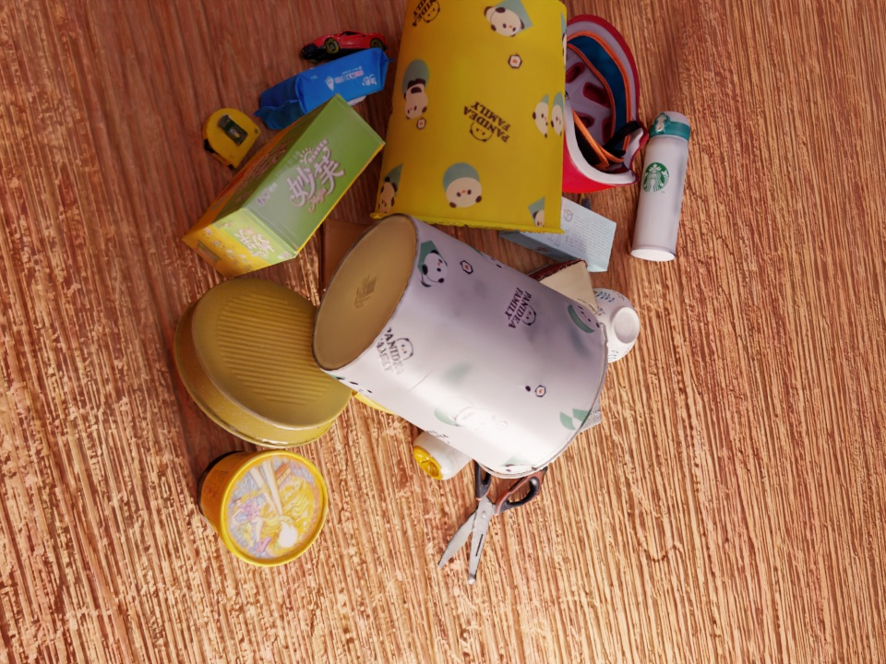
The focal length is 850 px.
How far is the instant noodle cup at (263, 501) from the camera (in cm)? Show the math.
Edge pixels: (198, 501), (329, 501)
Actual size parallel to the image plane: about 14.0 cm
Size in the image = 329 - 198 = 131 px
Depth = focal length * actual size / size in the image = 850 * 14.0 / 131 = 90.8 cm
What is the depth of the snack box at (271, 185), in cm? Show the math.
Edge pixels: (356, 111), (219, 272)
Actual size parallel to the image plane: about 21.8 cm
Size in the image = sqrt((356 - 219)^2 + (272 - 111)^2) = 211 px
Depth = focal length * actual size / size in the image = 850 * 21.8 / 211 = 87.8 cm
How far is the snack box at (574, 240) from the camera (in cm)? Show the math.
Edge pixels: (507, 231), (603, 271)
Actual size parallel to the image plane: about 14.8 cm
Size in the image = sqrt((603 - 507)^2 + (271 - 231)^2) = 104 px
Depth = focal length * actual size / size in the image = 850 * 14.8 / 104 = 121.0 cm
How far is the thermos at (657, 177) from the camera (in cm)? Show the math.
Edge pixels: (672, 111), (652, 261)
Actual size parallel to the image plane: about 23.4 cm
Size in the image = sqrt((672 - 652)^2 + (261 - 111)^2) = 151 px
Depth = focal length * actual size / size in the image = 850 * 23.4 / 151 = 131.7 cm
